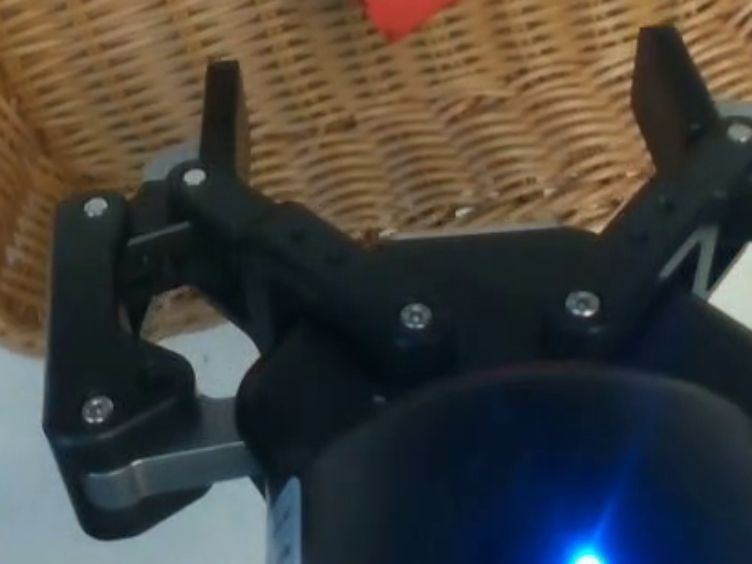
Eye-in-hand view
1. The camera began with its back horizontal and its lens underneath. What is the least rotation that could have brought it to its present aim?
roughly 34 degrees
